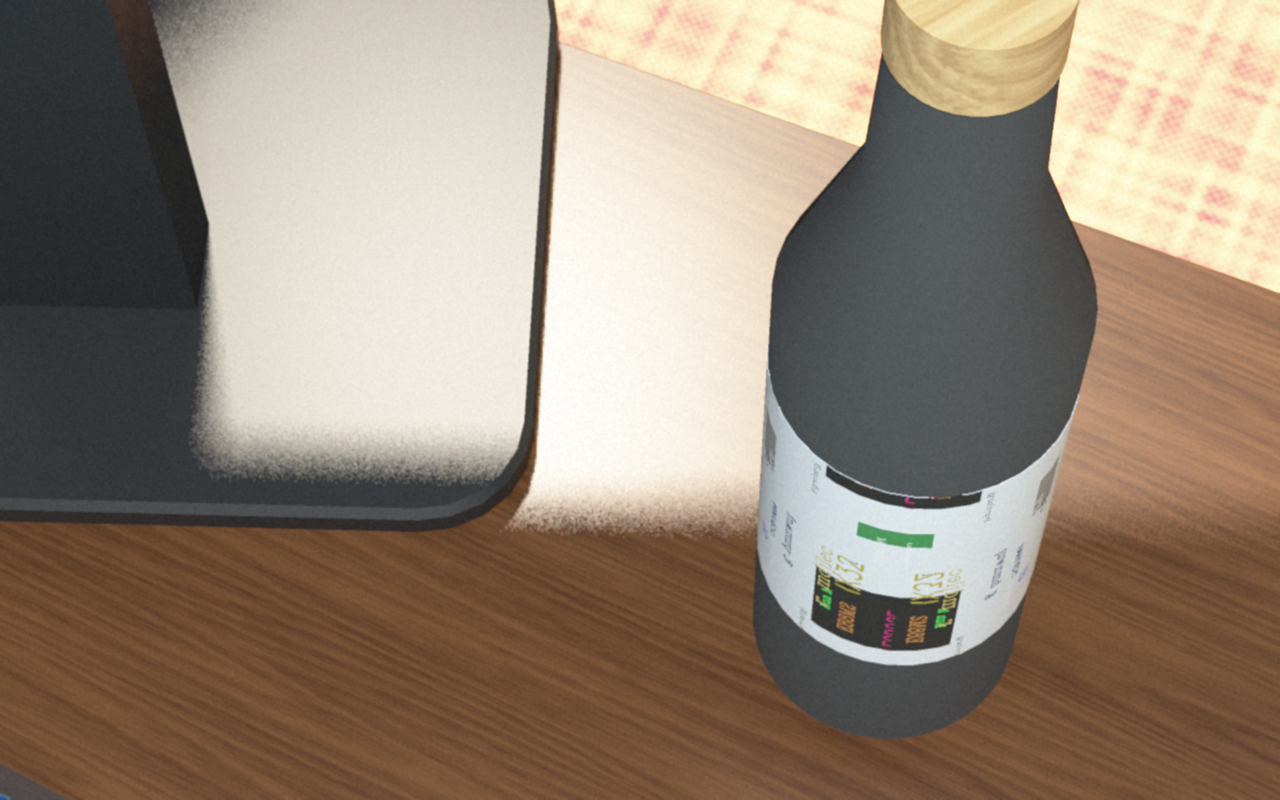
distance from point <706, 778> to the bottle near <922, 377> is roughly 156 mm
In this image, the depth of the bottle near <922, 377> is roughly 466 mm.
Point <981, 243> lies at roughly 446 mm from the camera.
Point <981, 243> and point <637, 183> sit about 233 mm from each other.
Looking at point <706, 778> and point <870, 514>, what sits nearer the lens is point <870, 514>.
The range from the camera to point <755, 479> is 627 mm.
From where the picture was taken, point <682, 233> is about 662 mm away.
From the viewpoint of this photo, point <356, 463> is 619 mm away.
